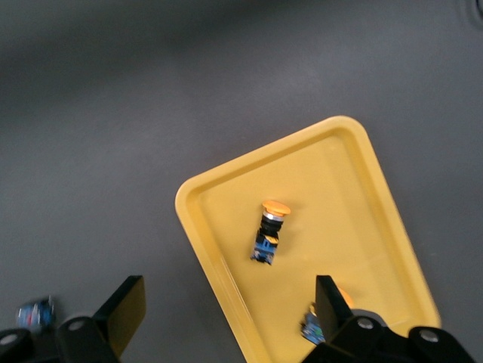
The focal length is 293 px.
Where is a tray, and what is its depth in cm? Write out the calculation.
Pixel: (204, 249)
Endpoints: (214, 291), (399, 216)
Size in pixels = √((399 - 214)² + (291 - 216)²) = 200 px
Real size ≈ 26.6 cm
Distance = focal length · real size / size in pixels = 293 · 26.6 / 200 = 39.0 cm
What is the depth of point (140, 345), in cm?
45.3
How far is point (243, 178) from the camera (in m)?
0.41
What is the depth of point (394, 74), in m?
0.38
